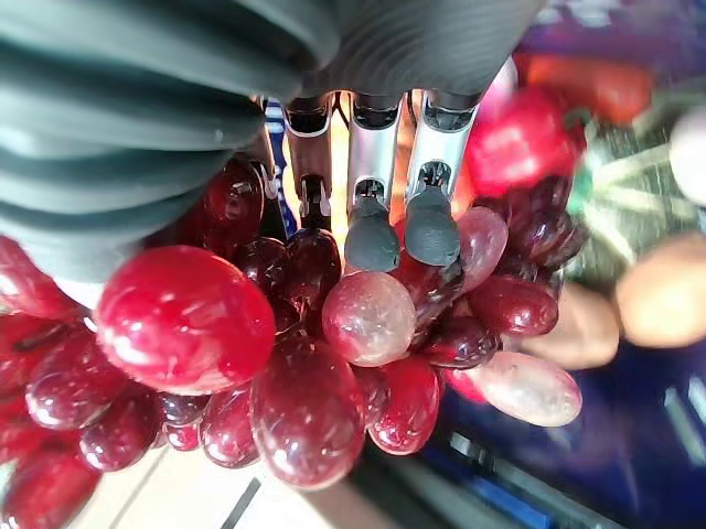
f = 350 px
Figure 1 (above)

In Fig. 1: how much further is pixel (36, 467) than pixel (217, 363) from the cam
2.8 centimeters more distance.
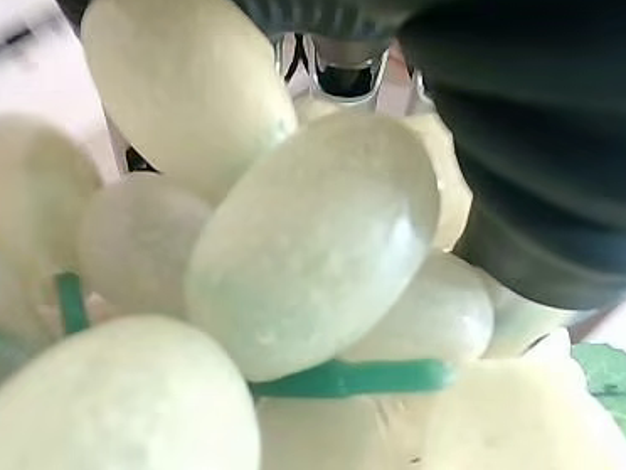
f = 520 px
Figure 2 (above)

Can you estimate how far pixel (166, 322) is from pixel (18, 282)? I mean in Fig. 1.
I get 4.5 centimeters.
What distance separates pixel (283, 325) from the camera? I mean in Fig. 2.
Pixel (283, 325) sits about 6.4 centimeters away.
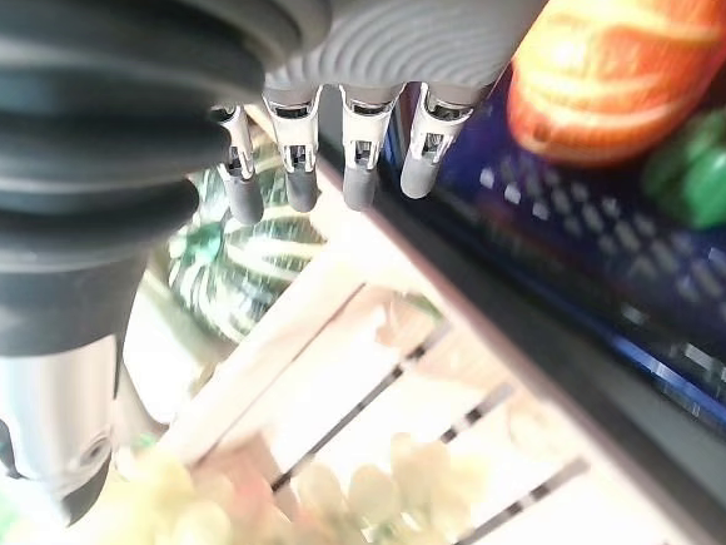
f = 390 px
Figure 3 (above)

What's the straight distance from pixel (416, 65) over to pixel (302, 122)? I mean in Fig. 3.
It's about 6.3 centimeters.
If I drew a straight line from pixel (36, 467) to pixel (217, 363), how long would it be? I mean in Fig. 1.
Estimated: 7.3 centimeters.
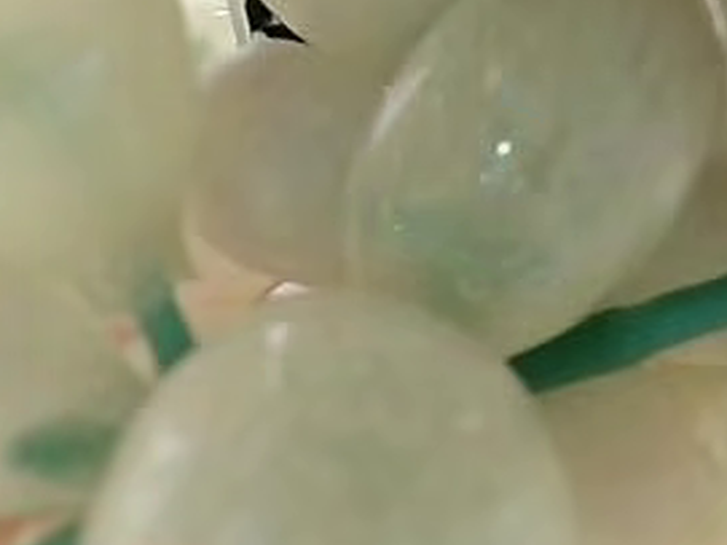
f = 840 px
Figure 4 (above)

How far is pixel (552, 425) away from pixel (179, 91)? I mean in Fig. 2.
Straight line: 6.7 centimeters.
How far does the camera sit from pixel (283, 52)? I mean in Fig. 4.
That's 9.5 centimeters.
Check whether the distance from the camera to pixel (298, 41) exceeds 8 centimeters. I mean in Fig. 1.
Nope
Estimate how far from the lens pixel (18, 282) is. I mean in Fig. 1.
7.8 centimeters.
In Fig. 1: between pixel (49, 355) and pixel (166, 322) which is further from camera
Probably pixel (49, 355).
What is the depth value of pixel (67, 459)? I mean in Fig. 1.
The camera is 9.3 centimeters from pixel (67, 459).
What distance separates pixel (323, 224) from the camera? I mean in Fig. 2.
I'd say 6.3 centimeters.
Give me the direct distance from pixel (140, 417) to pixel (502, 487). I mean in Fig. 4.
Around 3.9 centimeters.
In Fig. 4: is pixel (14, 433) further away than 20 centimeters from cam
Nope
